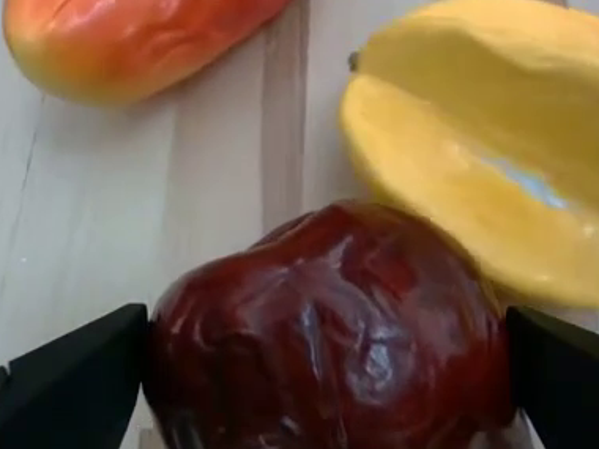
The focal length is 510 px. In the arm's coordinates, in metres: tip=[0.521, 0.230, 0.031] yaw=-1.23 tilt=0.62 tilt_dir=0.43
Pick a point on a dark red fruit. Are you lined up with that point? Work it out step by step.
Dark red fruit: pixel (330, 366)
Where the gripper would land if it went straight down: (330, 325)
Error right in the image ≈ -0.001 m
Error up in the image ≈ -0.008 m
Image right, in the arm's axes = (cos(yaw), sin(yaw)) = (cos(-1.23), sin(-1.23)) = (0.334, -0.942)
Image up, in the arm's axes = (-sin(yaw), cos(yaw)) = (0.942, 0.334)
Move = error right · image right + error up · image up = -0.001 · (0.334, -0.942) + (-0.008) · (0.942, 0.334) = (-0.008, -0.002) m
Goal = tip + move = (0.521, 0.230) + (-0.008, -0.002) = (0.513, 0.228) m
Length of the move = √((-0.008)² + (-0.002)²) = 0.008 m
Lined up (within 0.02 m)? 0.008 < 0.02, so yes
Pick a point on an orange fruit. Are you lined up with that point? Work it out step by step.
Orange fruit: pixel (145, 16)
Where the gripper would land if it went straight down: (330, 325)
Error right in the image ≈ -0.045 m
Error up in the image ≈ 0.077 m
Image right, in the arm's axes = (cos(yaw), sin(yaw)) = (cos(-1.23), sin(-1.23)) = (0.334, -0.942)
Image up, in the arm's axes = (-sin(yaw), cos(yaw)) = (0.942, 0.334)
Move = error right · image right + error up · image up = -0.045 · (0.334, -0.942) + 0.077 · (0.942, 0.334) = (0.058, 0.068) m
Goal = tip + move = (0.521, 0.230) + (0.058, 0.068) = (0.579, 0.298) m
Length of the move = √(0.058² + 0.068²) = 0.089 m
Lined up (within 0.02 m)? 0.089 ≥ 0.02, so no
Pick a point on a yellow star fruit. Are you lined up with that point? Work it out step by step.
Yellow star fruit: pixel (557, 174)
Where the gripper would land if it went straight down: (330, 325)
Error right in the image ≈ 0.048 m
Error up in the image ≈ 0.032 m
Image right, in the arm's axes = (cos(yaw), sin(yaw)) = (cos(-1.23), sin(-1.23)) = (0.334, -0.942)
Image up, in the arm's axes = (-sin(yaw), cos(yaw)) = (0.942, 0.334)
Move = error right · image right + error up · image up = 0.048 · (0.334, -0.942) + 0.032 · (0.942, 0.334) = (0.046, -0.035) m
Goal = tip + move = (0.521, 0.230) + (0.046, -0.035) = (0.567, 0.195) m
Length of the move = √(0.046² + (-0.035)²) = 0.058 m
Lined up (within 0.02 m)? 0.058 ≥ 0.02, so no
